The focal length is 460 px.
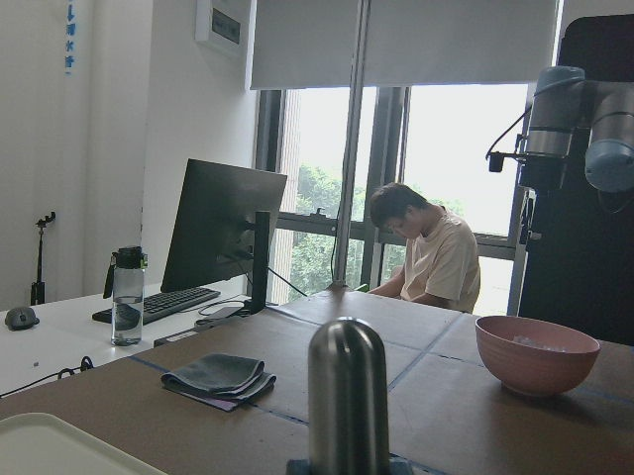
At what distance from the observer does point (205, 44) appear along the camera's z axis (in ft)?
8.33

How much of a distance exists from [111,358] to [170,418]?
49.1 centimetres

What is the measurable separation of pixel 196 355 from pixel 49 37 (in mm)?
2262

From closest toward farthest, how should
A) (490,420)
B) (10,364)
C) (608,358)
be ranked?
(490,420), (10,364), (608,358)

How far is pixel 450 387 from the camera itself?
765 millimetres

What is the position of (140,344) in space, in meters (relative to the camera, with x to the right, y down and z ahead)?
(-0.424, 0.251, 1.103)

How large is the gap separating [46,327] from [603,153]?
4.141 ft

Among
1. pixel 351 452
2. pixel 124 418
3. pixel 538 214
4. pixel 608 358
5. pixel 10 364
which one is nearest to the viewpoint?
pixel 351 452

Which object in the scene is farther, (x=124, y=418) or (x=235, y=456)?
(x=124, y=418)

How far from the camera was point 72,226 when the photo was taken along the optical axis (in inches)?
97.45

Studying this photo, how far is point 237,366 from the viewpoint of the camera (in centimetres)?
73.0

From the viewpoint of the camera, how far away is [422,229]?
199.5 centimetres

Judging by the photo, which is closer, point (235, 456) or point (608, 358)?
point (235, 456)

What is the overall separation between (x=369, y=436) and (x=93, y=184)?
2619 mm

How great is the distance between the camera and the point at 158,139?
2.33 metres

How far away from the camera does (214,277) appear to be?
1226mm

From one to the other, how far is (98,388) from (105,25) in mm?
2215

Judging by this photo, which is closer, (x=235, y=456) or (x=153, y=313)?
(x=235, y=456)

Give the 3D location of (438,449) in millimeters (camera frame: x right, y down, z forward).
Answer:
(150, 261, 573)

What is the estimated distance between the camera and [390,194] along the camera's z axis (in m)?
1.96

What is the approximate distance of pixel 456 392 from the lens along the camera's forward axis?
74.5 centimetres

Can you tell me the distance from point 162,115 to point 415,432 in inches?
84.69

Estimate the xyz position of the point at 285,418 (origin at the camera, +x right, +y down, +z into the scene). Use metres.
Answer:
(-0.043, 0.239, 0.620)
